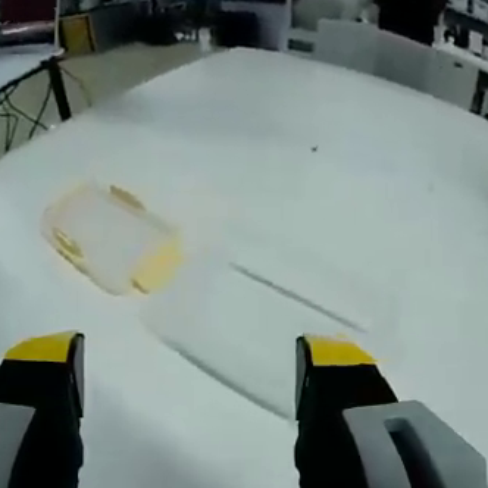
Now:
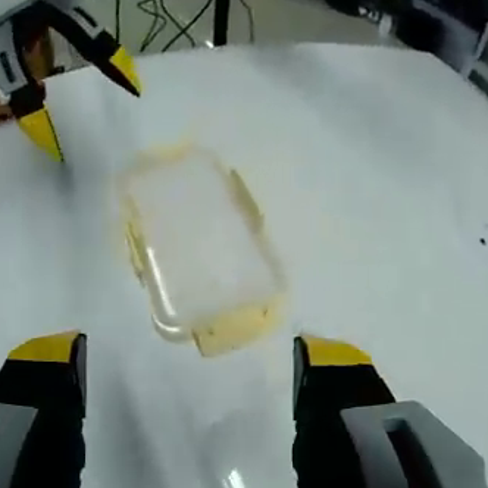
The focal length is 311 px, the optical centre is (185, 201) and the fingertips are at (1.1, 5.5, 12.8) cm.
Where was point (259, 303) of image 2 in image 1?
[161, 251]
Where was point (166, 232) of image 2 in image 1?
[86, 241]
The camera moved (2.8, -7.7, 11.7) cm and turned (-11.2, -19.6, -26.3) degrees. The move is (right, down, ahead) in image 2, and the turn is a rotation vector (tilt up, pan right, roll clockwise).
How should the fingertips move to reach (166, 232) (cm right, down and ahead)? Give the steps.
In image 1: (86, 241)
Lens distortion: small
Without the rotation = (86, 241) rotated by (11.2, 19.6, 26.3) degrees = (199, 159)
Disparity in y = 159 - 232 = -73 px
Pixels from centre = 159 - 201 = -42 px
Depth = (focal length * move down - pixels from centre * move ahead) / disparity = (311 * (-7.7) - (-42) * 11.7) / (-73) = (-2394.7 - (-491.4)) / (-73) = -1903.3 / (-73) = 26.1 cm
Right of the camera = (x - centre x) * depth / focal length = (166 - 185) * 26.1 / 311 = -1.6 cm
Down from the camera = (y - centre y) * depth / focal length = (232 - 201) * 26.1 / 311 = 2.6 cm
Offset = (right, down, depth) - fingertips = (-1.6, 2.6, 26.1) - (1.1, 5.5, 12.8) = (-2.7, -2.9, 13.3) cm
Between the fingers? no
